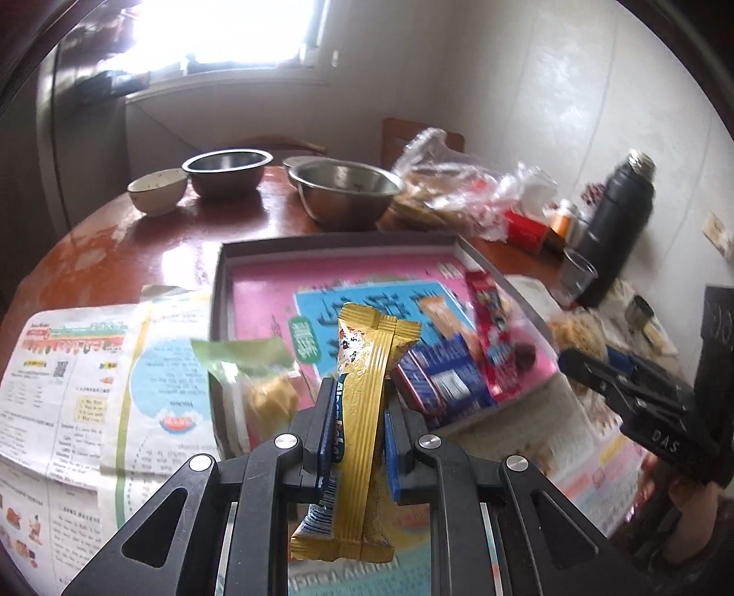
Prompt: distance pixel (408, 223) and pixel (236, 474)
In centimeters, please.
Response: 44.7 cm

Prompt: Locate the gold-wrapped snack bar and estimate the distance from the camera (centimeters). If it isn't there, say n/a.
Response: (367, 412), 9.9 cm

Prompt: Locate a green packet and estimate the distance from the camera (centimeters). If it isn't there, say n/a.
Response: (257, 380), 15.7 cm

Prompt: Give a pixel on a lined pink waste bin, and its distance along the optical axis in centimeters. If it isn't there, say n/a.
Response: n/a

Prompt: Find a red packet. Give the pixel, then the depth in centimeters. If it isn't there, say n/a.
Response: (491, 330), 21.7 cm

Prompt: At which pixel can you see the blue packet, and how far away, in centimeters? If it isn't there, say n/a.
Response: (445, 380), 18.9 cm

